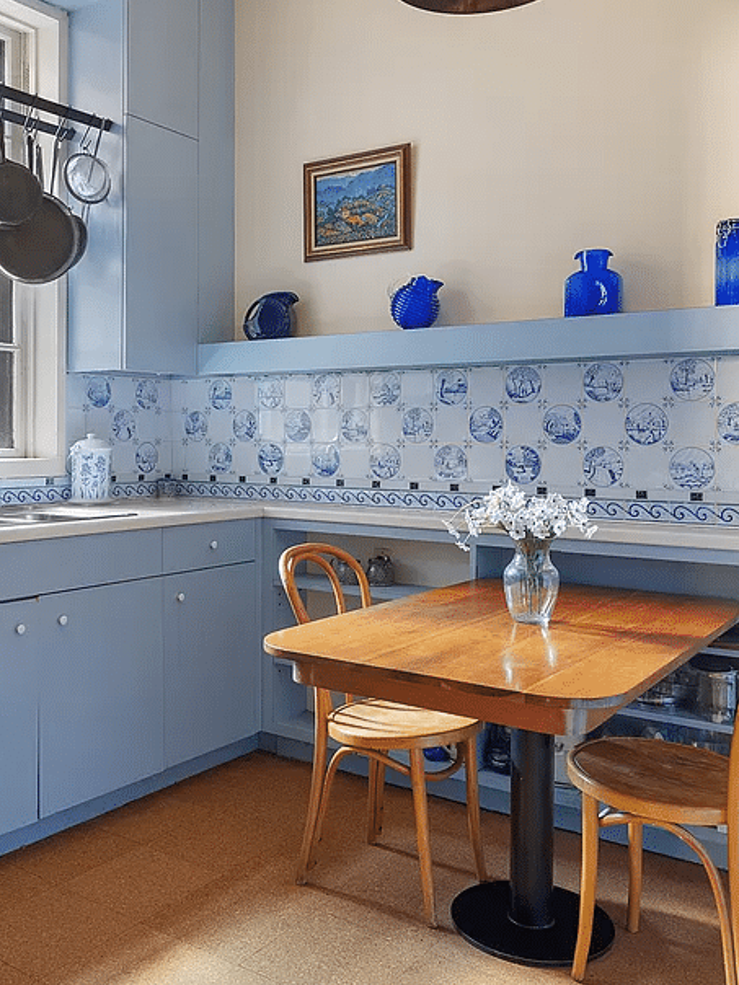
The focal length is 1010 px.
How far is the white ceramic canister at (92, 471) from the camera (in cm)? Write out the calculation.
Edge pixels: (89, 433), (89, 500)
Physical size ~ 24.9 cm
Apparent size = 500 - 433 = 67 px
Depth = focal length * physical size / apparent size = 1010 * 24.9 / 67 = 375.4 cm
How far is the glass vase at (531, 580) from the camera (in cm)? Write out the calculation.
Edge pixels: (531, 536), (531, 623)
Physical size ~ 20.0 cm
Apparent size = 623 - 536 = 87 px
Depth = focal length * physical size / apparent size = 1010 * 20.0 / 87 = 232.2 cm
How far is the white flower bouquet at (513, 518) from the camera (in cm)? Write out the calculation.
Edge pixels: (447, 520), (586, 506)
Physical size ~ 31.9 cm
Apparent size = sqrt((586 - 447)**2 + (520 - 506)**2) = 140 px
Depth = focal length * physical size / apparent size = 1010 * 31.9 / 140 = 230.1 cm
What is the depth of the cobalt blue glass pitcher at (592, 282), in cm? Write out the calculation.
Edge pixels: (593, 248), (593, 315)
Physical size ~ 20.5 cm
Apparent size = 315 - 248 = 67 px
Depth = focal length * physical size / apparent size = 1010 * 20.5 / 67 = 309.0 cm
